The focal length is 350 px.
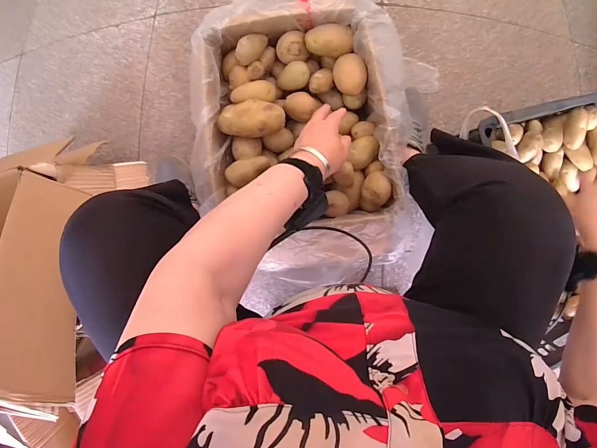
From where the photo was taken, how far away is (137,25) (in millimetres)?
750

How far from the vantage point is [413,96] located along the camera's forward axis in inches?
27.26

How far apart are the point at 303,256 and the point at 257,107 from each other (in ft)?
0.93

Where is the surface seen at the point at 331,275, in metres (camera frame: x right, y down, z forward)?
(0.064, 0.102, 0.667)

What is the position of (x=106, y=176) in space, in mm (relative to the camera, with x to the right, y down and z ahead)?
(-381, -86, 598)

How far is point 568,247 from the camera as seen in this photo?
28.6cm

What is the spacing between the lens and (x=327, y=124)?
49.7 centimetres

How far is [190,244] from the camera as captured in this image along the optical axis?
30.0 cm

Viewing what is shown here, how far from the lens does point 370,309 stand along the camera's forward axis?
276 millimetres

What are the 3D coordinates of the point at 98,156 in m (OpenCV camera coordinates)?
(-0.536, -0.168, 0.795)

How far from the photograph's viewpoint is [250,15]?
0.53 m

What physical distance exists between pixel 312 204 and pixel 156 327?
28.7 cm

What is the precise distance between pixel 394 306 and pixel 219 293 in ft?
0.51

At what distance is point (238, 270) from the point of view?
330 millimetres

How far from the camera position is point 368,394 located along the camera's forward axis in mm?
197

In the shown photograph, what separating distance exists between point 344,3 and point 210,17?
0.818ft
